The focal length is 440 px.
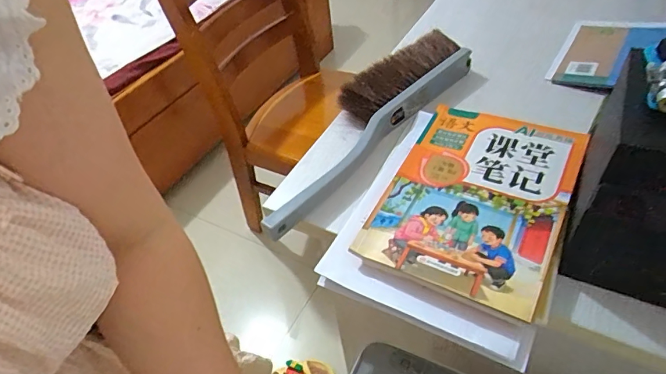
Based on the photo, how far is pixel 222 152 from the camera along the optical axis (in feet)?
4.485

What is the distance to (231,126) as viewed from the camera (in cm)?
120.2

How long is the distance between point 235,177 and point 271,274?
52.4 centimetres

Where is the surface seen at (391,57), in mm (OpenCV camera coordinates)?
(92, -205, 687)

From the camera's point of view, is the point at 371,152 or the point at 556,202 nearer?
the point at 556,202

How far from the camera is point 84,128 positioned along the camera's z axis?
25.5cm

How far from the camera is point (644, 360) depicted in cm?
39.3

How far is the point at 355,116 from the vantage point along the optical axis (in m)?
0.651

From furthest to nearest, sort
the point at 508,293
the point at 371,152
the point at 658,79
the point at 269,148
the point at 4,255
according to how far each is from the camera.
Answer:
the point at 269,148, the point at 371,152, the point at 508,293, the point at 658,79, the point at 4,255

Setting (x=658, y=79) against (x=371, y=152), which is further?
(x=371, y=152)

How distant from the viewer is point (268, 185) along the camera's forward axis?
1.302 metres

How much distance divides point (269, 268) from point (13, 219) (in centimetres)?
153.8

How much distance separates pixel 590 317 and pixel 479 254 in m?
0.116

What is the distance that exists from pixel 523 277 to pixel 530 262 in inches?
0.73

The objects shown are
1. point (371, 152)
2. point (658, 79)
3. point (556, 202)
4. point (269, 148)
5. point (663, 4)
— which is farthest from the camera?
point (269, 148)

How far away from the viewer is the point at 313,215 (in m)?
0.530

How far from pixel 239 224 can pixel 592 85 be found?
1162 millimetres

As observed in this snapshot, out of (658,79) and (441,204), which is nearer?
(658,79)

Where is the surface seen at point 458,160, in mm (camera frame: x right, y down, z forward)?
(150, -32, 520)

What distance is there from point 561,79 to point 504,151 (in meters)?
0.225

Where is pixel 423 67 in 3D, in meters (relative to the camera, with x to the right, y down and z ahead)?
(0.138, -0.184, 0.665)

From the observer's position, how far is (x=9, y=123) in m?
0.184

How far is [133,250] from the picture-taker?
11.70 inches
